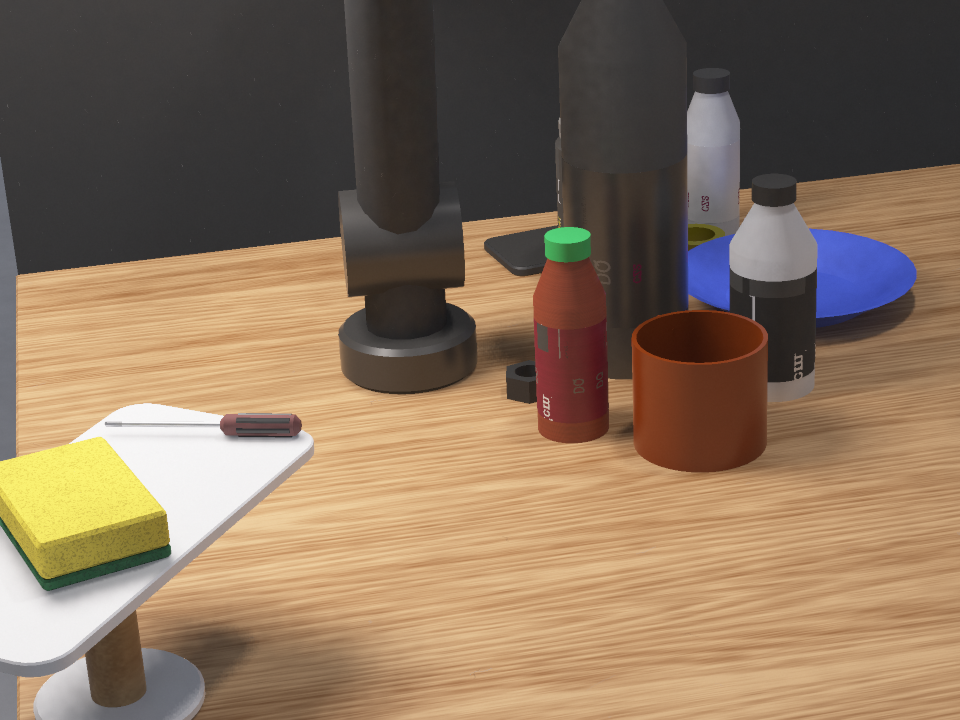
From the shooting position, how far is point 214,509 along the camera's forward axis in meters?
1.06

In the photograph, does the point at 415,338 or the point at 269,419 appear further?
the point at 415,338

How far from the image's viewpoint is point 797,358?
1403 mm

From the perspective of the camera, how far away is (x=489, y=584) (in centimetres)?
120.8

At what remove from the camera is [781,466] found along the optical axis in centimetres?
132.6

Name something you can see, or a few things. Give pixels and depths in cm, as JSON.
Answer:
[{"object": "bottle", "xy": [713, 152], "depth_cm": 166.8}, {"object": "nut", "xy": [521, 382], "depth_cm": 142.6}]

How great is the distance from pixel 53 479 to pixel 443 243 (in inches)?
17.43

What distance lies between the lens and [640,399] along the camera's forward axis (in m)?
1.33

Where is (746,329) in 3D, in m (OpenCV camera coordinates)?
(0.177, -0.020, 1.356)

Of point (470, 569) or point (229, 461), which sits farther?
point (470, 569)

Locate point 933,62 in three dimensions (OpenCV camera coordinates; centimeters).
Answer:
(45.7, -30.0, 206.4)

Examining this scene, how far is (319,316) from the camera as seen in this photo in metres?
1.59

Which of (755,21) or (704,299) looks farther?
(755,21)

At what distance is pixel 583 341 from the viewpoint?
1341 millimetres

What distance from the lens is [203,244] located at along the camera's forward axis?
198.2 centimetres

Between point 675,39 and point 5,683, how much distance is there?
158.0 cm

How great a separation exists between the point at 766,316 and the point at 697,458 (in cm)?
12.7

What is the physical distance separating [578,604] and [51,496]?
320 millimetres
